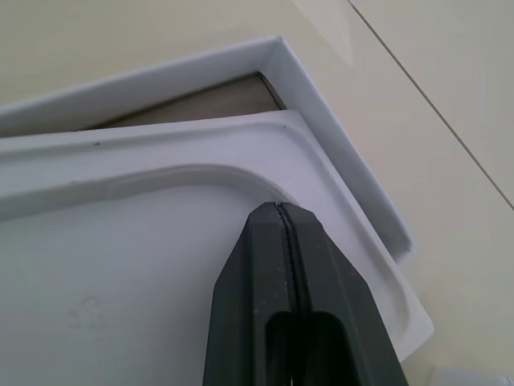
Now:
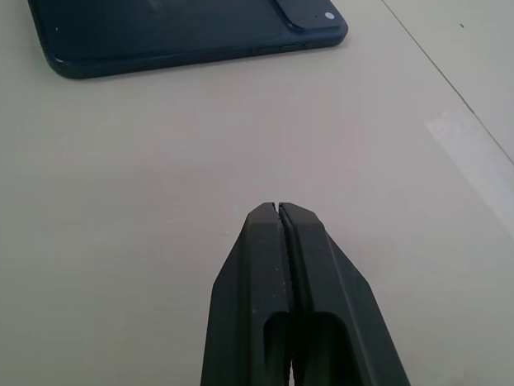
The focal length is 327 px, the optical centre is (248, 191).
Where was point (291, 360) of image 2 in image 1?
on the gripper
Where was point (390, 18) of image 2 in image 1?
out of view
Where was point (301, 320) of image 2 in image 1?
on the gripper
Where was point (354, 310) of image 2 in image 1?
on the gripper
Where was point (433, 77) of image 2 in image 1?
out of view
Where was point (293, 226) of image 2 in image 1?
on the gripper
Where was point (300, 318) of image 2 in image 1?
on the gripper
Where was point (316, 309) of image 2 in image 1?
on the gripper
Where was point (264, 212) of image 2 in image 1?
on the gripper
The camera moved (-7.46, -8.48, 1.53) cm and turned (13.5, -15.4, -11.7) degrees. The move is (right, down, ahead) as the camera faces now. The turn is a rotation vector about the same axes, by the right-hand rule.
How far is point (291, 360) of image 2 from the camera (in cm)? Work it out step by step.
Match in image 1: it moves with the camera, so can't triangulate
Depth by eye ≈ 6.3 cm
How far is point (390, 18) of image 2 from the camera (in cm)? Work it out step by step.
Match in image 1: out of view, so can't triangulate
Depth by eye ≈ 26.6 cm
